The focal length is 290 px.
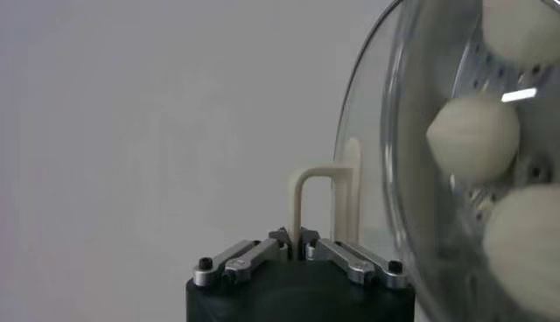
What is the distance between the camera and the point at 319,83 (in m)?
0.52

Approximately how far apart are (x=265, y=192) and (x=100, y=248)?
12.85 inches

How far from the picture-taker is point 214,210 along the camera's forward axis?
0.53m

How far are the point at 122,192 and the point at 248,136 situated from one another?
0.26m

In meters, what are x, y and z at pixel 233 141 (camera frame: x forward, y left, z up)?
(0.519, 0.087, 0.038)

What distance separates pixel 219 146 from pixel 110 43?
26.8cm

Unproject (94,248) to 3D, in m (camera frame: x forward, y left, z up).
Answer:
(0.532, 0.349, -0.160)

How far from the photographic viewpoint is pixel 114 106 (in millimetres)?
518

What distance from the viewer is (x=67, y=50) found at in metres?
0.51

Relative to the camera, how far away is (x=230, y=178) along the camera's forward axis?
0.52 metres

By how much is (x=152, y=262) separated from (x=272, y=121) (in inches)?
13.52

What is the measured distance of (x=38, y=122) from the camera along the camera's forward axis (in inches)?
20.57

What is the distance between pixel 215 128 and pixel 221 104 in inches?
1.71

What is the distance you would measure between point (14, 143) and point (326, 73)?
587 mm

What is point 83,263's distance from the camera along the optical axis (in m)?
0.53

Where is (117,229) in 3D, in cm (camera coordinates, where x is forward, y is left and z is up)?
(53.0, 30.4, -12.5)

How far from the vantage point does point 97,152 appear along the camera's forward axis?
1.719 feet

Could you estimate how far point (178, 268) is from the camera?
1.739 feet
